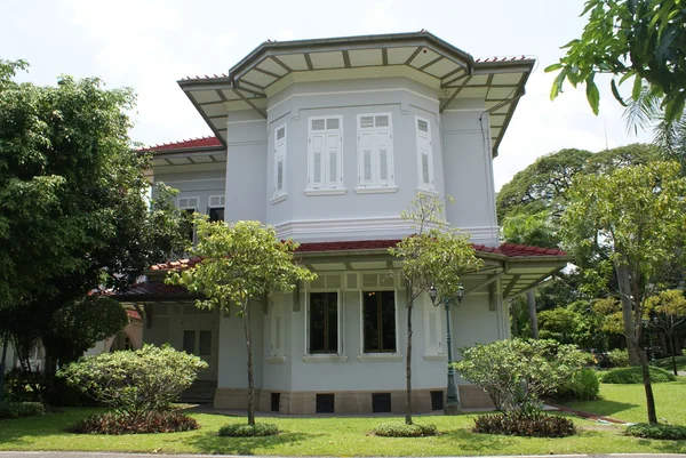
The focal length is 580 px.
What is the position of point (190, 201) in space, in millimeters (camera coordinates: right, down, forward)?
(-5746, -1033, 21812)

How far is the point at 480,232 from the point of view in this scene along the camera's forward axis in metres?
16.0

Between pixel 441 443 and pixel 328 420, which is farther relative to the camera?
pixel 328 420

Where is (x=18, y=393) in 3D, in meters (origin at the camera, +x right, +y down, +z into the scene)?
(-8.98, 4.56, 16.05)

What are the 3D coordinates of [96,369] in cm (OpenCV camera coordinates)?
(-463, 265, 1090)

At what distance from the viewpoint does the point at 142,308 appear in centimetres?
2188

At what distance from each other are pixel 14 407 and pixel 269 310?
6.16 m

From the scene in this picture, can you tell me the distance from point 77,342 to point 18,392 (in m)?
2.35

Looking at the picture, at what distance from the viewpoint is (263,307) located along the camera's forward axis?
15609 millimetres

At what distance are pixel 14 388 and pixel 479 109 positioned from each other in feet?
51.3

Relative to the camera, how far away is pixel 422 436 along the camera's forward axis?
9.86 meters

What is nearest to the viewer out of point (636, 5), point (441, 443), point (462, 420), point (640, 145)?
point (636, 5)

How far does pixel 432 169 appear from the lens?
1559 cm

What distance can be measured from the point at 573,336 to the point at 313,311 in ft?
93.7

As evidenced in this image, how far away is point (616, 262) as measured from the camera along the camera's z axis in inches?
436

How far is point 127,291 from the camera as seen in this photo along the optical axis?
58.0ft

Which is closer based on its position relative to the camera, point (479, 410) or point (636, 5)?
point (636, 5)

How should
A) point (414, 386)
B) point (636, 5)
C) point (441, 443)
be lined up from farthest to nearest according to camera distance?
1. point (414, 386)
2. point (441, 443)
3. point (636, 5)

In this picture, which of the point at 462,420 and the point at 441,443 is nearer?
the point at 441,443

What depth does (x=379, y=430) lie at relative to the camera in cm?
1013

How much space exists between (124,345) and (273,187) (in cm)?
1936

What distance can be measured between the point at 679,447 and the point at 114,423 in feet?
31.0

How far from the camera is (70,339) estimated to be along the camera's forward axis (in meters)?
16.2
